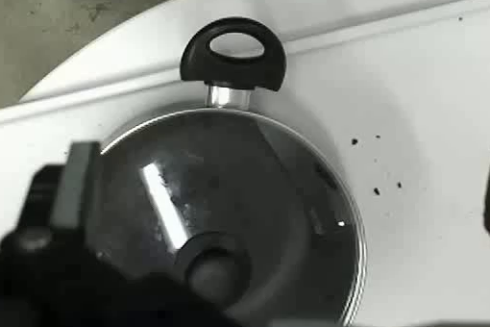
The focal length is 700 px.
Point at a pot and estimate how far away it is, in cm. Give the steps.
Location: (223, 211)
Opposite edges: (135, 123), (358, 219)
Apparent size = sqrt((358 - 135)^2 + (219 - 123)^2) = 243 px
Actual size: about 19.6 cm
Distance from the camera = focal length * actual size / apparent size = 700 * 19.6 / 243 = 56.5 cm
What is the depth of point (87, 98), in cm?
66.7
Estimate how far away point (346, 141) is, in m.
0.66
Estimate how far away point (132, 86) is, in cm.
66.2
